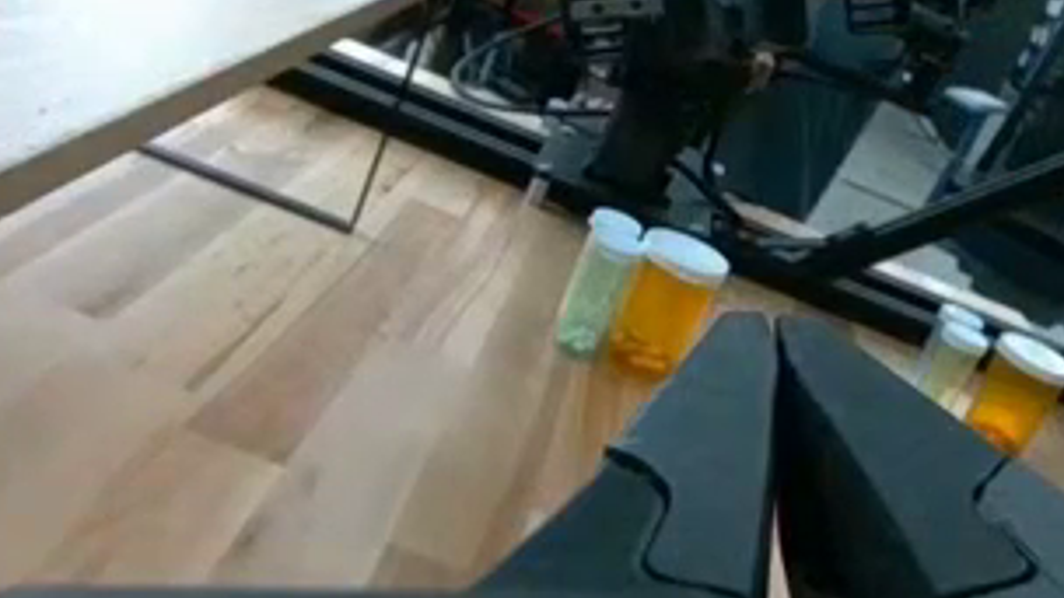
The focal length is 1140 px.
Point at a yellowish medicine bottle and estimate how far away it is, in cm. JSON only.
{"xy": [684, 267], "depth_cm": 55.3}
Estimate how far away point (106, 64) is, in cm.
27.1
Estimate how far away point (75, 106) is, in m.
0.24
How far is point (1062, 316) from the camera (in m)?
0.83
